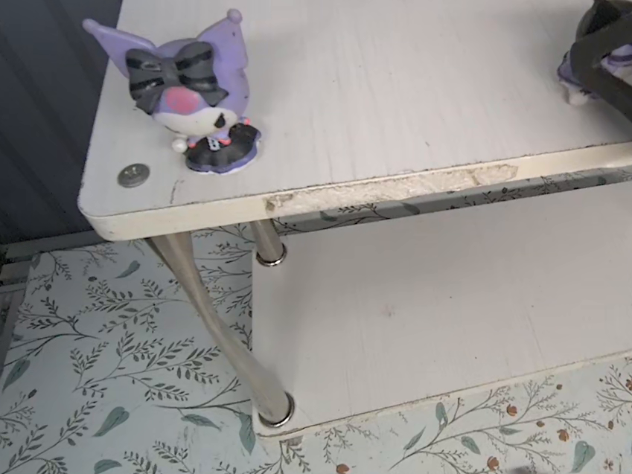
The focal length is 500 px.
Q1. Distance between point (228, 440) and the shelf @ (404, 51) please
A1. 39.9 cm.

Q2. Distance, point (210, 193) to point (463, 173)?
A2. 11.0 cm.

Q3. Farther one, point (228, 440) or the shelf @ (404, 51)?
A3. Point (228, 440).

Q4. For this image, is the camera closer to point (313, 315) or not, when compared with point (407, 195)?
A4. No.

